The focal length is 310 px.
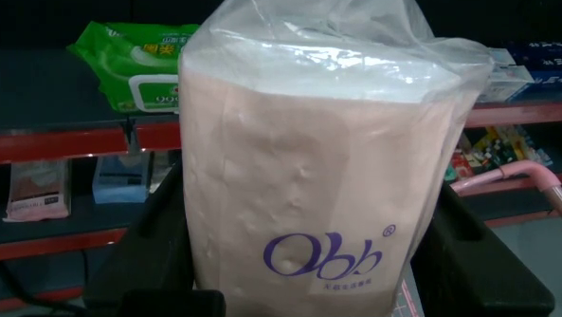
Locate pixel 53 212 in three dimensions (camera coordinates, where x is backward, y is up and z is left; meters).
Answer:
(-0.684, -0.120, 0.510)

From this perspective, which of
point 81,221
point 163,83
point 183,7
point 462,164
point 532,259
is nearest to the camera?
point 163,83

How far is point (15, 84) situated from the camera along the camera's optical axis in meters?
0.40

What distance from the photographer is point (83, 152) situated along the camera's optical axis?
40.4cm

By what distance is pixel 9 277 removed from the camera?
0.92 metres

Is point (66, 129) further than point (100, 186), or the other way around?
point (100, 186)

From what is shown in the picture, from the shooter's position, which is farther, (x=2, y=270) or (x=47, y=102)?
(x=2, y=270)

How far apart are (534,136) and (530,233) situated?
578 millimetres

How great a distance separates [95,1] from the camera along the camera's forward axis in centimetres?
50.3

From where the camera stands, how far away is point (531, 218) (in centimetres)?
126.3

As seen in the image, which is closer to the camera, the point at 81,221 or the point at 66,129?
the point at 66,129

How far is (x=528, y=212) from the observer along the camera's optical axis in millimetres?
1222

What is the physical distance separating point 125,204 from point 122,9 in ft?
1.46

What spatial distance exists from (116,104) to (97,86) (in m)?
0.07

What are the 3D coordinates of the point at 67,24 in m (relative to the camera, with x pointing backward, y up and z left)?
(-0.471, 0.208, 0.330)

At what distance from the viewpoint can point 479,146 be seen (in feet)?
3.29

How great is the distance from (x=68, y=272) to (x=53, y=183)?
0.44m

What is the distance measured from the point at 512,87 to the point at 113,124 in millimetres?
608

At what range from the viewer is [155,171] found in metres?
0.76

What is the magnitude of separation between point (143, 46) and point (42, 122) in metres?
0.17

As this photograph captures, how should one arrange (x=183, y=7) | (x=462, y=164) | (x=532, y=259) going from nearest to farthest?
1. (x=183, y=7)
2. (x=462, y=164)
3. (x=532, y=259)

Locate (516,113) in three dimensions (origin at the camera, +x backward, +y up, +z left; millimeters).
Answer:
(-565, 80, -419)

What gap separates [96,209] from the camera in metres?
0.72
